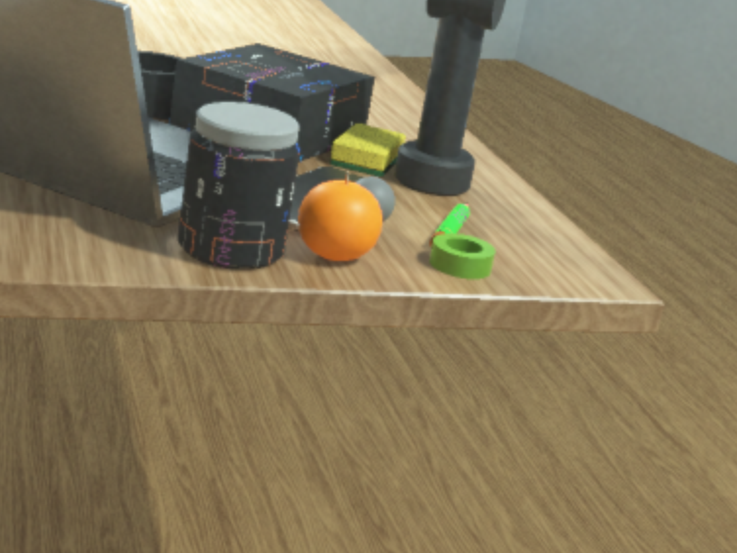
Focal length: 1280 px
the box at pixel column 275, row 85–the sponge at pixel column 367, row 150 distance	0.11 m
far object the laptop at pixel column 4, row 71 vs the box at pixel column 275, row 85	the box
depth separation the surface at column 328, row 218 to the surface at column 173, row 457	1.21 m
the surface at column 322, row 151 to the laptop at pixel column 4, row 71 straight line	0.38 m
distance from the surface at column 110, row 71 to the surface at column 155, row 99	0.36 m
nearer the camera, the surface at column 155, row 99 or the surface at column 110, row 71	the surface at column 110, row 71
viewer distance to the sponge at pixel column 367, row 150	1.25 m
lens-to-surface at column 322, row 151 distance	1.30 m
